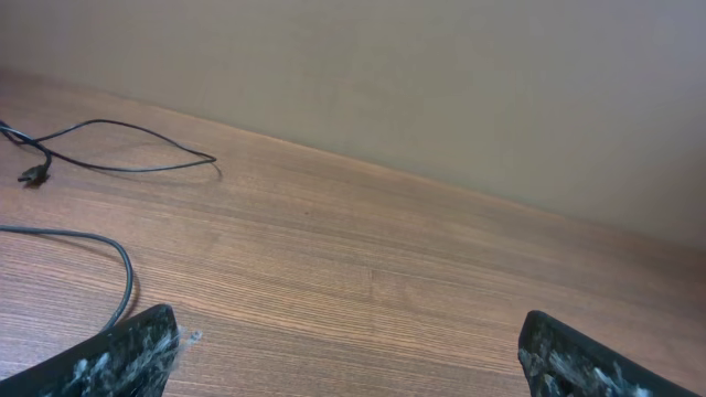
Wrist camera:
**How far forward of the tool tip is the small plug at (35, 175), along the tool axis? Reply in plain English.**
Measured along the approach axis, the fingertips are short of the small plug at (35, 175) by 25.9 centimeters.

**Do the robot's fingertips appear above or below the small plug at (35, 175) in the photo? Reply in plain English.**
The robot's fingertips appear below the small plug at (35, 175) in the photo.

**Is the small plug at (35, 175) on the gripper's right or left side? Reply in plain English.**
To center on the small plug at (35, 175), the arm must translate left.

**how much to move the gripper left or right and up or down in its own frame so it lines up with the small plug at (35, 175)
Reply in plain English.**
The sideways and vertical offset from the gripper's axis to the small plug at (35, 175) is 32.1 centimeters left and 6.4 centimeters down.

